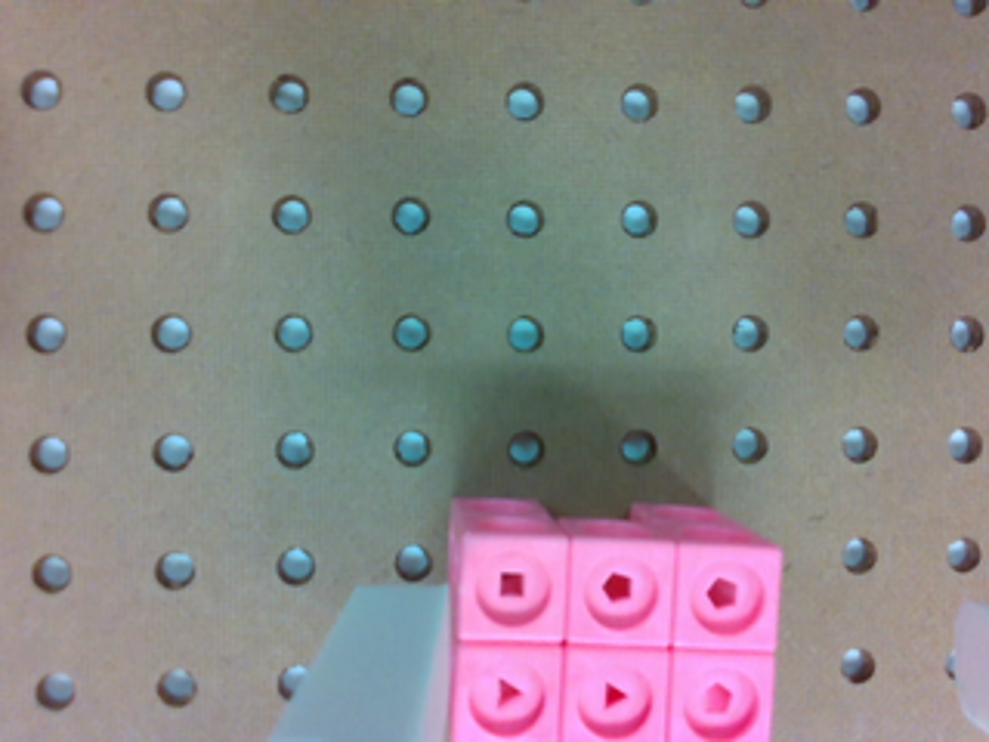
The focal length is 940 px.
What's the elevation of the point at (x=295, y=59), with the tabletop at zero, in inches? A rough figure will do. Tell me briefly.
Its height is 0 in.
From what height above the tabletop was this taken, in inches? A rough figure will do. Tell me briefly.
It's 8 in up.
